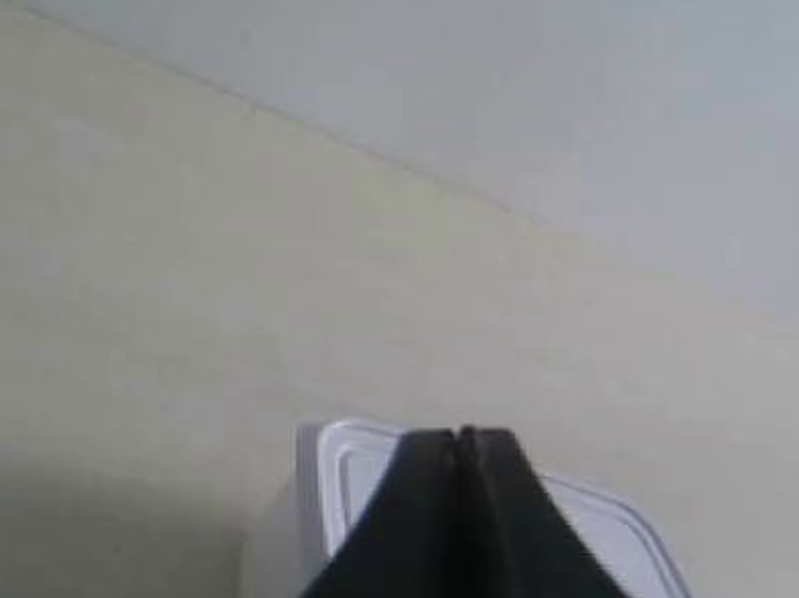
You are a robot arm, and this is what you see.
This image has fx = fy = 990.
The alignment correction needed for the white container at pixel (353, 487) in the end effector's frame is 1 in to the left and 5 in down.
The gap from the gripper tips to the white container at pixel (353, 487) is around 10 in.
